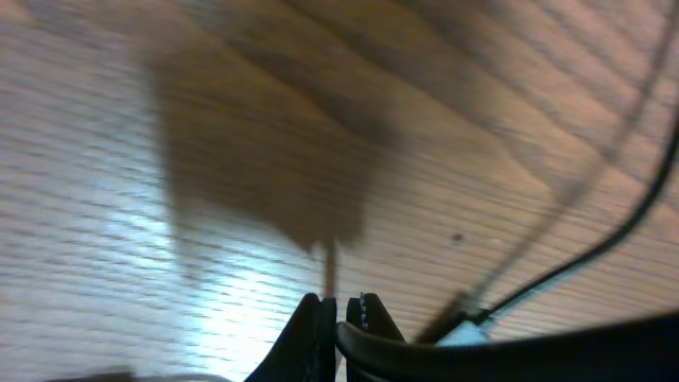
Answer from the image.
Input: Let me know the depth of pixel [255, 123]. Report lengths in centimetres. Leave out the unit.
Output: 9.5
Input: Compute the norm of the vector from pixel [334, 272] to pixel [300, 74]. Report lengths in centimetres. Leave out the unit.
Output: 6.4
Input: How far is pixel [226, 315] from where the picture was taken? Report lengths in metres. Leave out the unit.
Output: 0.111
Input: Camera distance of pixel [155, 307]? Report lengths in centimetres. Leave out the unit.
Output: 10.5
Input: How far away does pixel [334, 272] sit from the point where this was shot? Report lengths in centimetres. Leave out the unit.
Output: 11.6
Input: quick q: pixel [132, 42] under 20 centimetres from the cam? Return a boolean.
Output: True
